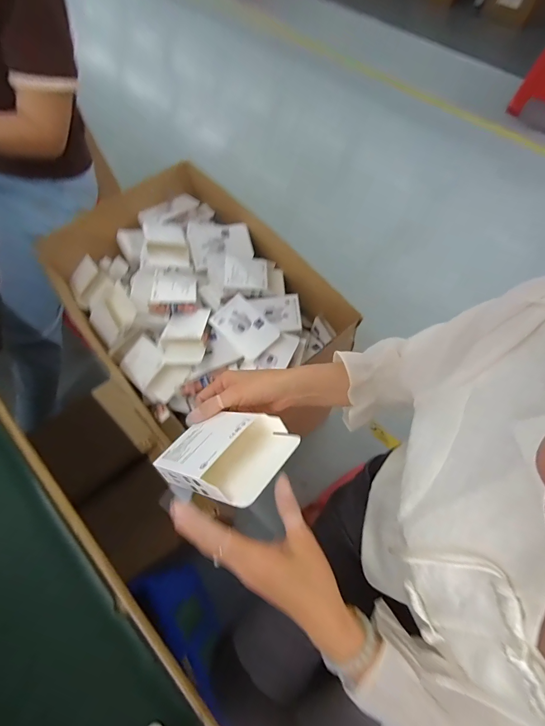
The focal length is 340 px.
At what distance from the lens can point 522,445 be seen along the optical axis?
0.672ft

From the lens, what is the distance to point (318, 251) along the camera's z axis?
82.83 inches

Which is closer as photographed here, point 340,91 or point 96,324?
point 96,324

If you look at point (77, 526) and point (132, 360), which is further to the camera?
point (132, 360)

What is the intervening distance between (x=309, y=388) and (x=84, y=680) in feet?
1.362

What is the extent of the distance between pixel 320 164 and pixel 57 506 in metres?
1.975

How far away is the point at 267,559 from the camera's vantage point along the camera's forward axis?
27.3cm

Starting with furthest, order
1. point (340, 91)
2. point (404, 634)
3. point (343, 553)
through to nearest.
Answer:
1. point (340, 91)
2. point (343, 553)
3. point (404, 634)

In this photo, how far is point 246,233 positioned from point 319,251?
1412 mm

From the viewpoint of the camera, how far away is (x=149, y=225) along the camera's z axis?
798 millimetres

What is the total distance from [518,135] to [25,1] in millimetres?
1956

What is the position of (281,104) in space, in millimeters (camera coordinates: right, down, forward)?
(45, -1333, 1802)

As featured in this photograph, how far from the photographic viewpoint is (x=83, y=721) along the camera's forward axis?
1.141ft

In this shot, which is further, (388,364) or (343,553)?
(343,553)

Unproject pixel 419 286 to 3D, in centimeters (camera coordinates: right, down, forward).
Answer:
(81.7, -42.5, 191.7)

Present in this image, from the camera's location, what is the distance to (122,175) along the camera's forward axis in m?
2.277

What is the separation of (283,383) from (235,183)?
218.8 cm

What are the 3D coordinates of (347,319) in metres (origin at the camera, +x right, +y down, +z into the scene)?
(0.148, -0.087, 0.682)

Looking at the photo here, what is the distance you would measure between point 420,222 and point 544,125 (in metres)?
0.644

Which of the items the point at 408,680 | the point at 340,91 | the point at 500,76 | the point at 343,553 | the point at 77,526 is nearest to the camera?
the point at 408,680

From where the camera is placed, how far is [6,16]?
0.612 meters

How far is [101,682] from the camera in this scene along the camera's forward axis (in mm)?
370

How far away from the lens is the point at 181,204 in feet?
2.774
